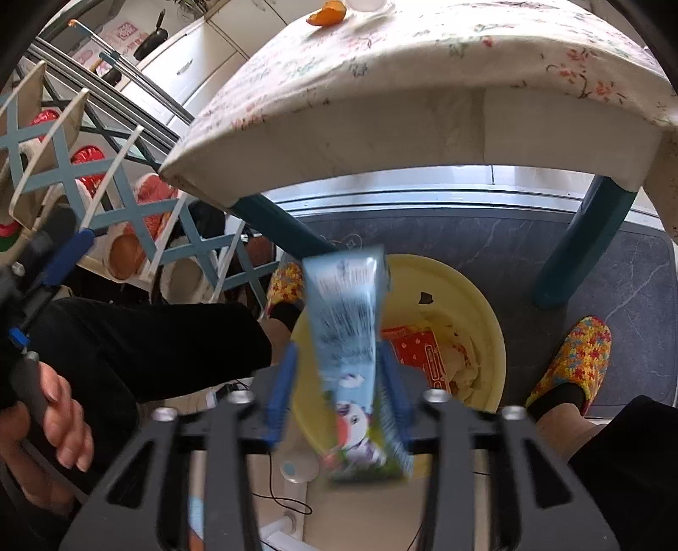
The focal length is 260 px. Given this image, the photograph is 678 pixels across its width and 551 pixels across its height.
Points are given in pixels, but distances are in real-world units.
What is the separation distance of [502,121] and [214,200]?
1.098 ft

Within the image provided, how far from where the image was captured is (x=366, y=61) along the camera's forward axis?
9.8 centimetres

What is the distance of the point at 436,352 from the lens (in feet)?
1.166

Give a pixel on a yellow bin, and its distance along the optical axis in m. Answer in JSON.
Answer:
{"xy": [479, 305], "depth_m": 0.201}

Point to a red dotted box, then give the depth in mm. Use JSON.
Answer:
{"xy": [418, 347], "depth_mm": 372}

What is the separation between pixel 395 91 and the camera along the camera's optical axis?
0.324ft

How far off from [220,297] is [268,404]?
1.736ft

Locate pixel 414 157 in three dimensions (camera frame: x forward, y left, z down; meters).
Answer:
(0.163, -0.053, -0.089)

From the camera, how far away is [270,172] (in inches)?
8.54

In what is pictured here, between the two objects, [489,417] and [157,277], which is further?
[157,277]

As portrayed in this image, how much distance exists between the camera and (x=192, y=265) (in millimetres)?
511

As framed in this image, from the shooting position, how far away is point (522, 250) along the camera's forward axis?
1.333ft

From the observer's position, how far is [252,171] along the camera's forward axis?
8.54 inches

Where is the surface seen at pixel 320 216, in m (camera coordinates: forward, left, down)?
(0.690, 0.050, -0.182)

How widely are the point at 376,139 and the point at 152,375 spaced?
0.330 m

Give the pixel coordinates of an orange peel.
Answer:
[328, 12]

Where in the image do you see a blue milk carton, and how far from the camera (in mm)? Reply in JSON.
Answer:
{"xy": [348, 339], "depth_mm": 104}

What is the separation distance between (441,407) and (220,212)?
61.7 centimetres

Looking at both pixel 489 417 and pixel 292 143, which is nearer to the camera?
pixel 489 417

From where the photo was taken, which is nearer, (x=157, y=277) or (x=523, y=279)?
(x=523, y=279)

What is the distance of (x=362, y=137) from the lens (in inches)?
5.89
